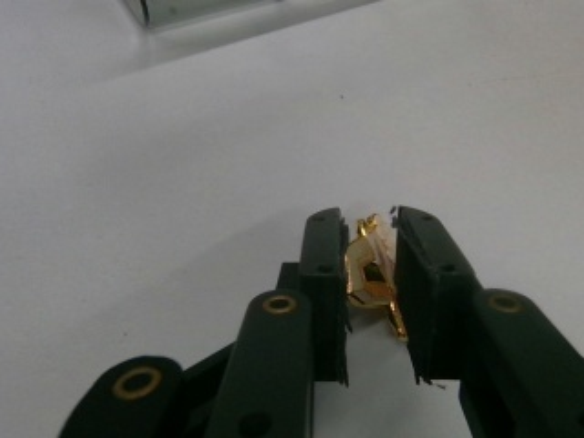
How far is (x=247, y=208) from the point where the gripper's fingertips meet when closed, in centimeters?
3.9

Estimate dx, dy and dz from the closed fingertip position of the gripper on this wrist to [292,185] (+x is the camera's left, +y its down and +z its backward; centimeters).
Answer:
(2.0, -1.9, -2.2)

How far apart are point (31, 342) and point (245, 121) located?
9.1 cm

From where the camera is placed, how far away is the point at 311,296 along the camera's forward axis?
74mm

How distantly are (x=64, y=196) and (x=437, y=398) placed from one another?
0.403 ft

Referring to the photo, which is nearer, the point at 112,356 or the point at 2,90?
the point at 112,356

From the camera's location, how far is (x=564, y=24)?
195mm

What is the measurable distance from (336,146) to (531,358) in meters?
0.10

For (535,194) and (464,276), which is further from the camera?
(535,194)

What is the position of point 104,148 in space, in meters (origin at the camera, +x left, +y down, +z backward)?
(0.060, -0.023, -0.135)

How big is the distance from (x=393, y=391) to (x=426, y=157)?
83 millimetres

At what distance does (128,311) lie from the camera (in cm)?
11.0

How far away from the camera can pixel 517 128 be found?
0.510 ft

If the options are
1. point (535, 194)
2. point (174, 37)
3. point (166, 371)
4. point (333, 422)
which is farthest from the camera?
point (174, 37)

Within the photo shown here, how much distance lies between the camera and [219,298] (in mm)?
114

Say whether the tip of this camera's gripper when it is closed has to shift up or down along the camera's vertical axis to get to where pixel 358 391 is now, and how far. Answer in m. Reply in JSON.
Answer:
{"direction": "down", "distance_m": 0.038}

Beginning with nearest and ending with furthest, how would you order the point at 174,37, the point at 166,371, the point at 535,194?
the point at 166,371 → the point at 535,194 → the point at 174,37

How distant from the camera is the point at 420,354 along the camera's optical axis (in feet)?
0.25

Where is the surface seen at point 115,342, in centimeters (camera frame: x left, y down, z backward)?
(4.5, 3.2, -10.6)

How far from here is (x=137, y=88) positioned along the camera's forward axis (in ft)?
0.49

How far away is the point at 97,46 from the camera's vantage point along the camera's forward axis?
15.7 cm

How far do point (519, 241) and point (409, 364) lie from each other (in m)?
0.06

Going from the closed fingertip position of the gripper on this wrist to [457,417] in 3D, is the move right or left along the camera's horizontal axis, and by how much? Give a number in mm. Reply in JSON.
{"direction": "right", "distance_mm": 24}

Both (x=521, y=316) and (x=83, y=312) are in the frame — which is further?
(x=83, y=312)

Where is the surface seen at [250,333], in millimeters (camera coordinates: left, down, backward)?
(6, 18, -62)

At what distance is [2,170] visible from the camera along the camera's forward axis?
0.421 feet

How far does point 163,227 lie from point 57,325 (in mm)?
37
